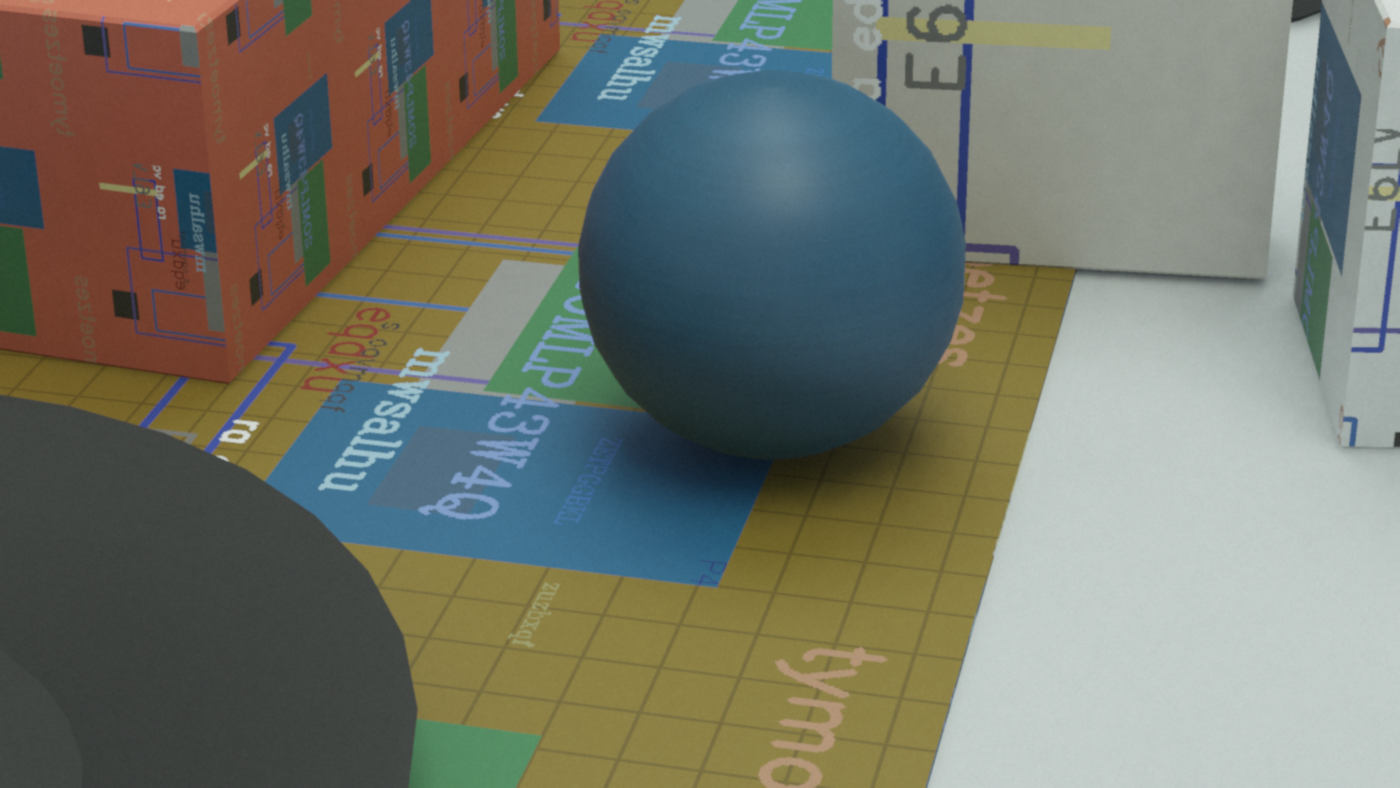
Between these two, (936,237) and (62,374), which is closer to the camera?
(936,237)

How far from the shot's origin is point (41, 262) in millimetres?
529

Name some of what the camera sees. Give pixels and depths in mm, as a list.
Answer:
- ball (772,264): 462 mm

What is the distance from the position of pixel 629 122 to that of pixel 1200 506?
19.6cm

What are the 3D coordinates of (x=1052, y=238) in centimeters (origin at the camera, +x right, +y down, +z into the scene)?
(6.9, -3.1, 56.7)

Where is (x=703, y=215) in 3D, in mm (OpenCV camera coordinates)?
(1, -29, 465)

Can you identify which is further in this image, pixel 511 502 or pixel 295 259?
pixel 295 259

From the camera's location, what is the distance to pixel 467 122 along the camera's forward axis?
0.625 meters

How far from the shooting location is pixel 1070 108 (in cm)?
55.4

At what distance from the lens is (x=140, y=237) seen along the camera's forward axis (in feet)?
1.705

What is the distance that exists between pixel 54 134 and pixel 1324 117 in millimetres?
231

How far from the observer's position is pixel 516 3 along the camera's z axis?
0.644 meters

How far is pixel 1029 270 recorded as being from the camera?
1.870 ft

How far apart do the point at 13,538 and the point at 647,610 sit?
0.102 meters

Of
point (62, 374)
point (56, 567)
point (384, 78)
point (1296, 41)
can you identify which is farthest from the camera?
point (1296, 41)

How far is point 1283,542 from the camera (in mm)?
480

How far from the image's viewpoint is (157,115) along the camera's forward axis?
0.507 meters

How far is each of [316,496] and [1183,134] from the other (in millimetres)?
183
